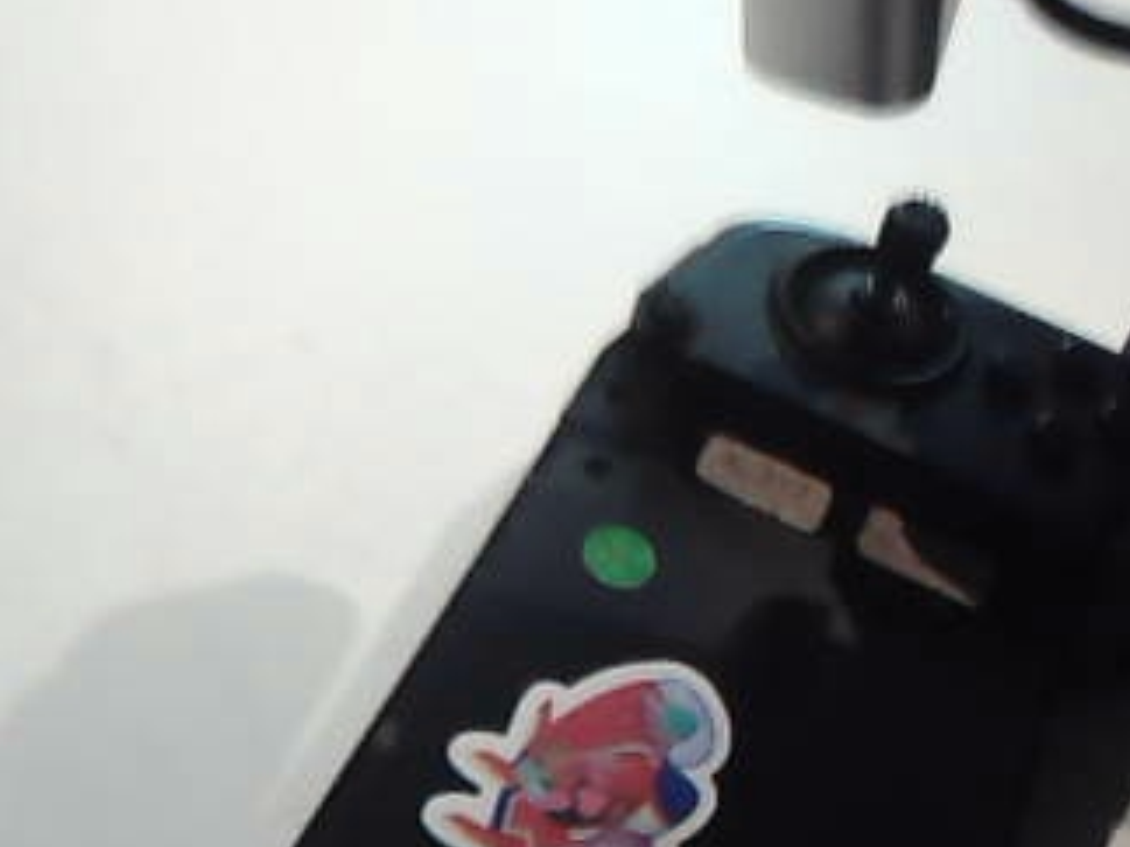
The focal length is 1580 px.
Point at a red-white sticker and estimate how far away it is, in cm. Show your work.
Position in the image: (582, 820)
Edges: (425, 820), (708, 820)
Apparent size = 708 − 425 = 283 px
Physical size ≈ 3.5 cm
Distance = focal length × physical size / apparent size = 1580 × 3.5 / 283 = 19.5 cm
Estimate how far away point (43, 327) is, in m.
0.251
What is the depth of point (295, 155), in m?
0.288
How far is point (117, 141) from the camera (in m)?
0.279
